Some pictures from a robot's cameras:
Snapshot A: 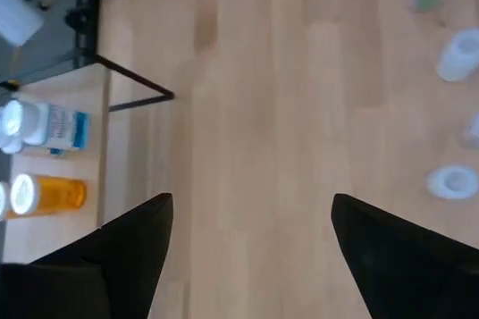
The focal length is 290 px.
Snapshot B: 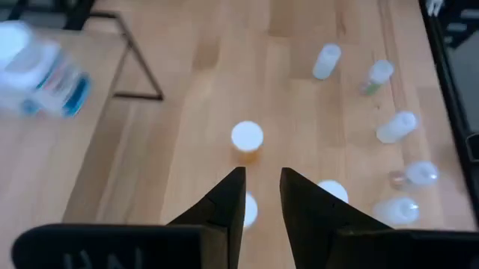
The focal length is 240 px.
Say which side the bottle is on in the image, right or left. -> right
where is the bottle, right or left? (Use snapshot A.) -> left
